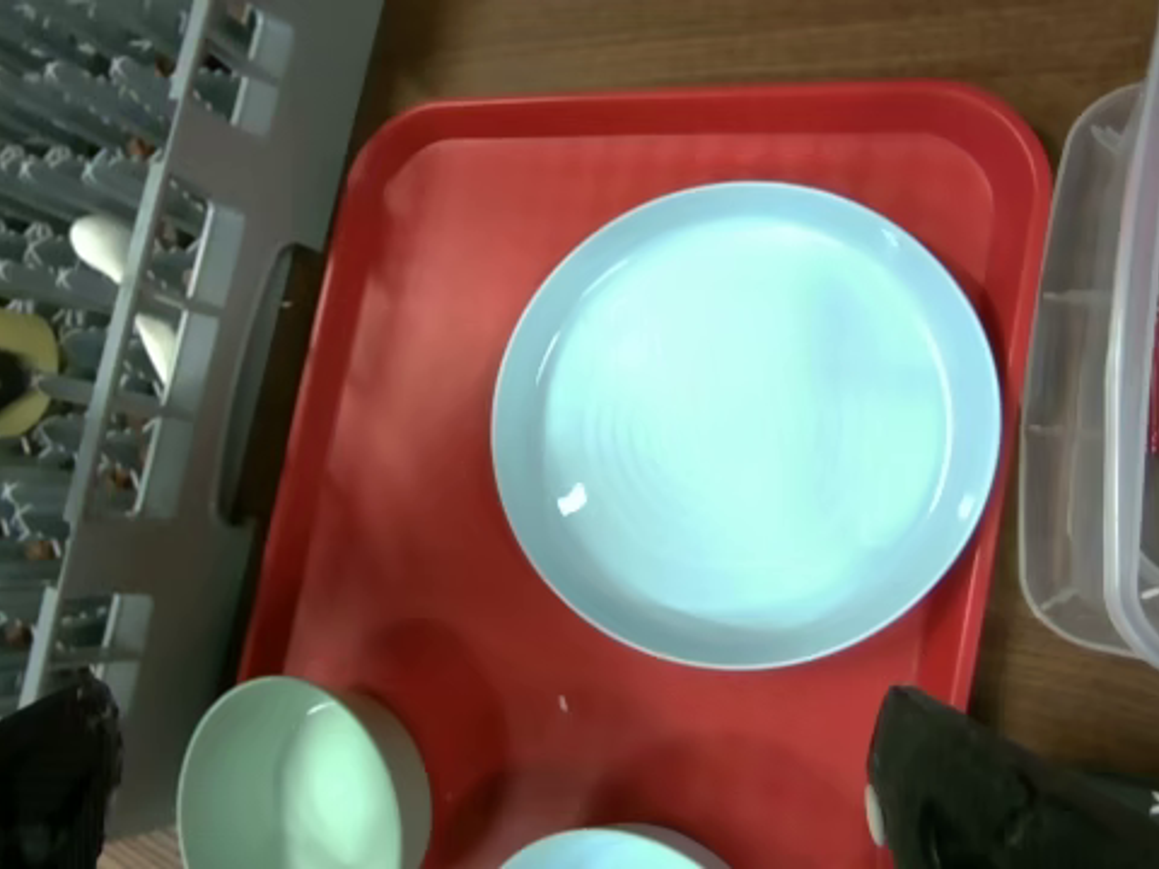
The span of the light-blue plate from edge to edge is 18.6 cm.
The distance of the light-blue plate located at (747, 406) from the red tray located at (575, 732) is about 14.9 cm.
